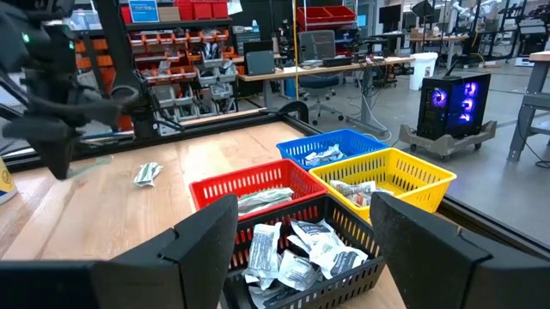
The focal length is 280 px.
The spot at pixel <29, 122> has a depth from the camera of 33cm.
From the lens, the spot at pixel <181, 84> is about 228cm away.
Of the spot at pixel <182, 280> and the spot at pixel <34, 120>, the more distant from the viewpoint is the spot at pixel <34, 120>.
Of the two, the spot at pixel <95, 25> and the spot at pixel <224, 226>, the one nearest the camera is the spot at pixel <224, 226>.
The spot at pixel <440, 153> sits 221cm from the camera.
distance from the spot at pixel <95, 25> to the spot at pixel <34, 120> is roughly 256cm
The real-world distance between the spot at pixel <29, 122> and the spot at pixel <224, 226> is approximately 37cm.
